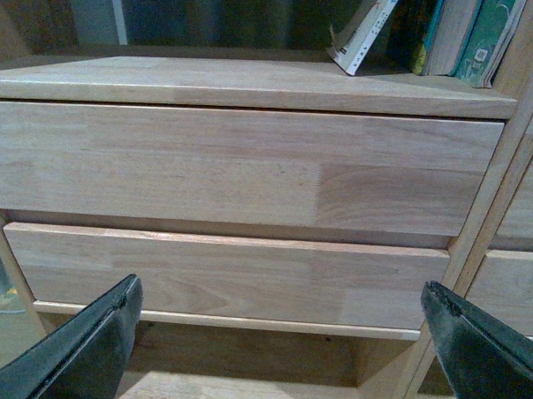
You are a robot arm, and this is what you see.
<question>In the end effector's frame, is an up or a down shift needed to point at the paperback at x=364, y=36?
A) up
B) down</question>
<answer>A)</answer>
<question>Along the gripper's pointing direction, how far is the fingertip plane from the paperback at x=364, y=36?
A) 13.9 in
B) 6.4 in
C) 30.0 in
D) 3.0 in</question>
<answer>A)</answer>
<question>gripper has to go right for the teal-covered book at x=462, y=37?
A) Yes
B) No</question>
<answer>A)</answer>
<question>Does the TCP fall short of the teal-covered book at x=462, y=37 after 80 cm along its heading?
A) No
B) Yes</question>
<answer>A)</answer>
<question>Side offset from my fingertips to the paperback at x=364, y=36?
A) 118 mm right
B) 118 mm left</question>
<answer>A)</answer>
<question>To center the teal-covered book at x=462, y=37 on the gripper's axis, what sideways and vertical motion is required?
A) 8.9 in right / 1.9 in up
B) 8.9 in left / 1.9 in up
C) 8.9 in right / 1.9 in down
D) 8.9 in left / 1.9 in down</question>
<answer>A)</answer>
